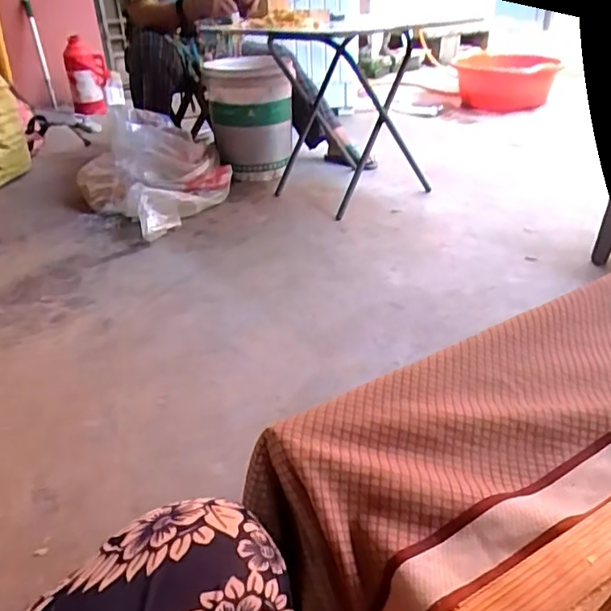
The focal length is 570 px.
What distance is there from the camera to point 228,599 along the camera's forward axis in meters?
0.260

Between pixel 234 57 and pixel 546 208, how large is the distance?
42.33 inches

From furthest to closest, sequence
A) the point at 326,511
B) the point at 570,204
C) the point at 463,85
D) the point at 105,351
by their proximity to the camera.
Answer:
the point at 463,85
the point at 570,204
the point at 105,351
the point at 326,511

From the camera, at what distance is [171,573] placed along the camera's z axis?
0.261 m

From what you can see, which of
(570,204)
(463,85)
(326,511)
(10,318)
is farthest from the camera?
(463,85)

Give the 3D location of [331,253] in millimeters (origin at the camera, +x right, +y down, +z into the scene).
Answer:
(65, -129, 1419)

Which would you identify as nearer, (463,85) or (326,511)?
(326,511)

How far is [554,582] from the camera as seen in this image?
0.236 m

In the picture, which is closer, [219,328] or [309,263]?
[219,328]

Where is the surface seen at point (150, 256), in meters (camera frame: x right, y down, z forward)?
(-0.404, -0.127, 1.486)

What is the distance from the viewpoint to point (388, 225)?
5.160 ft

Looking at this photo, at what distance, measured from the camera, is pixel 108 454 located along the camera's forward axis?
2.842 feet

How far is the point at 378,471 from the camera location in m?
0.318

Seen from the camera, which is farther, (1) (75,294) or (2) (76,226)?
(2) (76,226)

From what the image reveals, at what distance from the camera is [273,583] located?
10.93 inches

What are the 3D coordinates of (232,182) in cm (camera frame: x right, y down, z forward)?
(-22.6, -38.0, 176.4)

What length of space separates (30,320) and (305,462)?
3.680 feet

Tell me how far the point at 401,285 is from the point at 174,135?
0.941 metres

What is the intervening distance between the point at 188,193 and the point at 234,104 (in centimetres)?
33.3

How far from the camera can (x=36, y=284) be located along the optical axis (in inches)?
54.43

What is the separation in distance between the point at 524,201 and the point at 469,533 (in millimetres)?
1602

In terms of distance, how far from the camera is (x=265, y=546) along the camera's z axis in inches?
11.28

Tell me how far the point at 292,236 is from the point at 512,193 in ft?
2.478
